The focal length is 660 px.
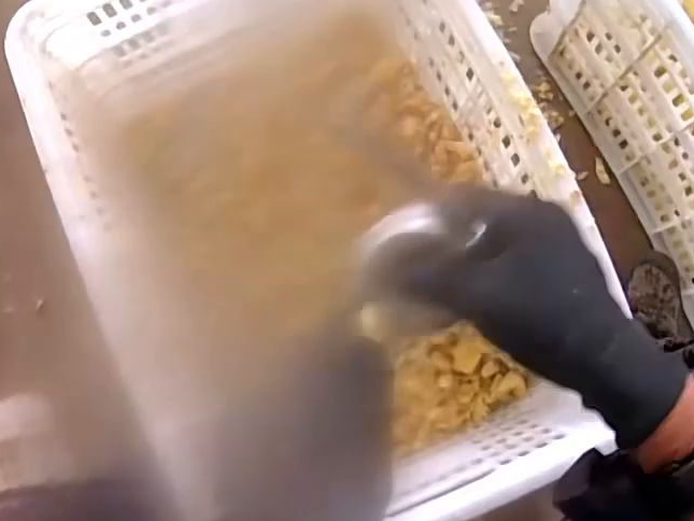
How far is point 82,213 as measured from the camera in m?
0.47

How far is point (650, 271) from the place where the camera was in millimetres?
686

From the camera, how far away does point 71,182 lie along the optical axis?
478 mm

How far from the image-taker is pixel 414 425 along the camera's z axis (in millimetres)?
348

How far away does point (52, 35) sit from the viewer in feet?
1.75
